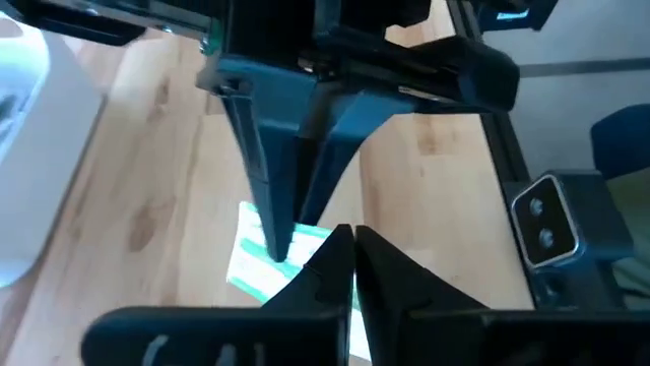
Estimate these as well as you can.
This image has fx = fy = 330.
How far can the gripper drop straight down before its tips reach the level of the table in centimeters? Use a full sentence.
The fingertips are 10.1 centimetres off the table.
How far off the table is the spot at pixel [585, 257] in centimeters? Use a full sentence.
Measured up from the table, the spot at pixel [585, 257] is at 4.6 centimetres.
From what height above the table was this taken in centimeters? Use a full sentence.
The lens's height over the table is 20.8 centimetres.
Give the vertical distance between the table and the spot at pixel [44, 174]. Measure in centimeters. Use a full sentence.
Relative to the table, the height of the spot at pixel [44, 174] is 2.3 centimetres.
